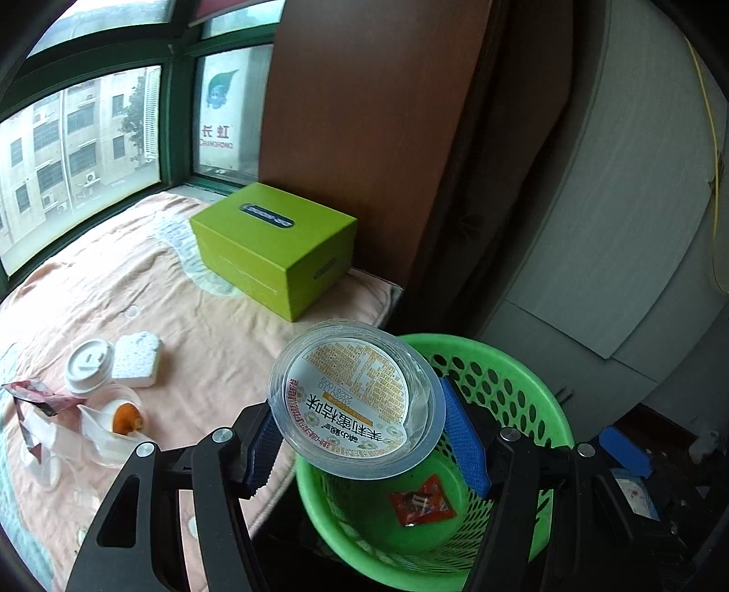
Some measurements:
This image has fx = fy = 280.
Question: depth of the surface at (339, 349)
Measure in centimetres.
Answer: 11.9 cm

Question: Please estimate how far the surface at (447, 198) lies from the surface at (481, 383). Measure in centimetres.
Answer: 24.4 cm

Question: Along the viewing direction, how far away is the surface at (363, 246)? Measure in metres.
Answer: 0.419 m

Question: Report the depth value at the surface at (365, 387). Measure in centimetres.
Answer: 11.6 cm

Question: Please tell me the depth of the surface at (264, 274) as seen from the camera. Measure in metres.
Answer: 0.305 m

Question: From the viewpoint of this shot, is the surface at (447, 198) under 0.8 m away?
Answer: Yes

